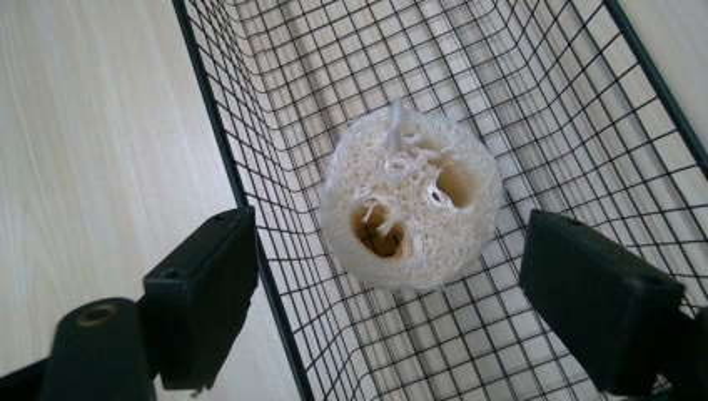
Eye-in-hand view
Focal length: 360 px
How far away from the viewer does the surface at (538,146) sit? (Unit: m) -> 0.193 metres
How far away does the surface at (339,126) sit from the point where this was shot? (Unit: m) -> 0.211 metres
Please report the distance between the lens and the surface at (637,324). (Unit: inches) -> 2.4 inches
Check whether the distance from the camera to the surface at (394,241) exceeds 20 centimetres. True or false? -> false
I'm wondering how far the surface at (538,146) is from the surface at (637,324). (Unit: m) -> 0.149 metres
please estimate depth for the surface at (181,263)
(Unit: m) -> 0.068 metres
